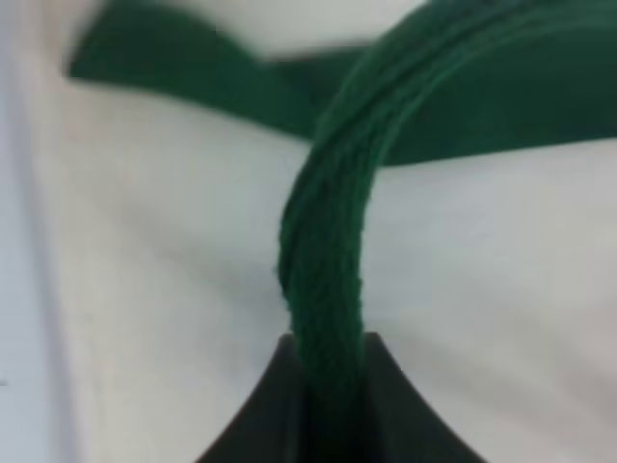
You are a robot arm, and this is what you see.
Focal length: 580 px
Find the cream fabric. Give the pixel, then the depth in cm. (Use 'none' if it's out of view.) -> (174, 271), 21.1 centimeters
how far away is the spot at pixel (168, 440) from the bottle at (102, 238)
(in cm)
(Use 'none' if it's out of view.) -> none
